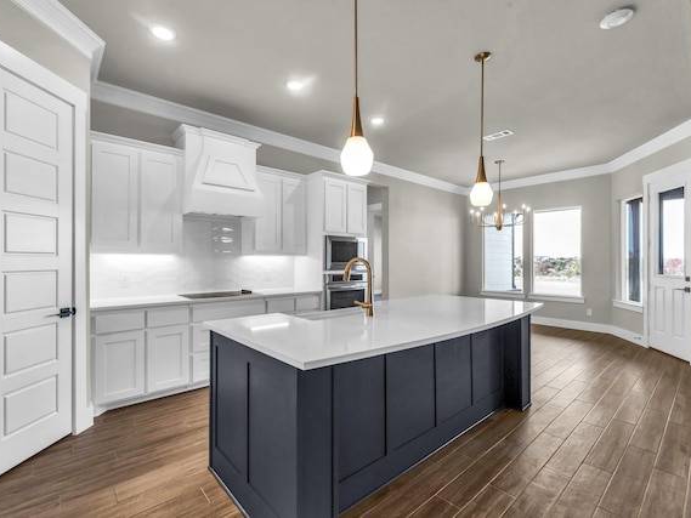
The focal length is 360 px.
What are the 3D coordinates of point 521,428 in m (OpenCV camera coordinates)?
(1.31, 1.27, 2.72)

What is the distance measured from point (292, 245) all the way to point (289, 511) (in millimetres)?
3170

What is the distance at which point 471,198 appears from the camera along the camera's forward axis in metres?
3.13

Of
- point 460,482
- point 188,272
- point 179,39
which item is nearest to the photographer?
point 460,482

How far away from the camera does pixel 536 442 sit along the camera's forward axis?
2527 millimetres

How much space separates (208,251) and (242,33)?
2.24m

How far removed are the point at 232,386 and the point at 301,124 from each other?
3.23 meters

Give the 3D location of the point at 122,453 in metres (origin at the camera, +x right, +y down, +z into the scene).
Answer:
(-1.46, 1.27, 2.27)

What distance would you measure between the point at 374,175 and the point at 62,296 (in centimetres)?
448

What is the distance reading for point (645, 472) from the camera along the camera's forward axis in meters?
2.19

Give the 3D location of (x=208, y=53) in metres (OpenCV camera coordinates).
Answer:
(-1.08, -1.61, 2.74)

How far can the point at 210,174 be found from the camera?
3.44 m

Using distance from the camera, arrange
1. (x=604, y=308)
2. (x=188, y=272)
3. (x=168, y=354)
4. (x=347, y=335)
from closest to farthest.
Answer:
(x=347, y=335) → (x=168, y=354) → (x=188, y=272) → (x=604, y=308)

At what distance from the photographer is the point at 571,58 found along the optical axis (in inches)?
114

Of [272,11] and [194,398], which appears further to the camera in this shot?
[194,398]

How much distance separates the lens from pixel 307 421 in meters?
1.47

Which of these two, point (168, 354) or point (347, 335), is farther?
point (168, 354)

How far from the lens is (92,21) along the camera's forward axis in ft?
7.69

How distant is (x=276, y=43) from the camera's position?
8.67 ft

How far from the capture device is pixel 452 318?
228 centimetres

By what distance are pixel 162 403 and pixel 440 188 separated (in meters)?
6.04

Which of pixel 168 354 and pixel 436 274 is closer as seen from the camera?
pixel 168 354

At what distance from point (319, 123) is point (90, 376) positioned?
11.0 feet
